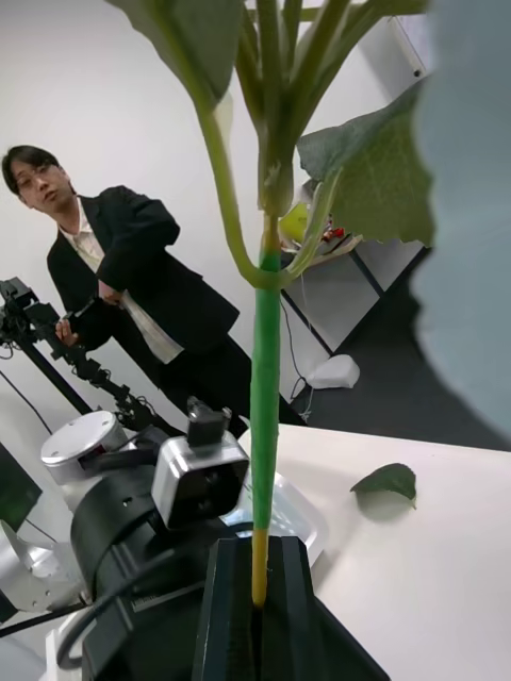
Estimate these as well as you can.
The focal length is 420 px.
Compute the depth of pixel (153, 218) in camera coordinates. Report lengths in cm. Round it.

Looks like 117 cm.

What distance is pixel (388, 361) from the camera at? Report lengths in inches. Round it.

90 in from the camera.

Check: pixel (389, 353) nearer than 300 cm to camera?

Yes.

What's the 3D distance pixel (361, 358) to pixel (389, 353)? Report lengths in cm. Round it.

It's about 20 cm.

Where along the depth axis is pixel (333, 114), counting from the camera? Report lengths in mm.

It's about 2759 mm away.

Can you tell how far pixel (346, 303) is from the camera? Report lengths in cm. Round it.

Around 280 cm.

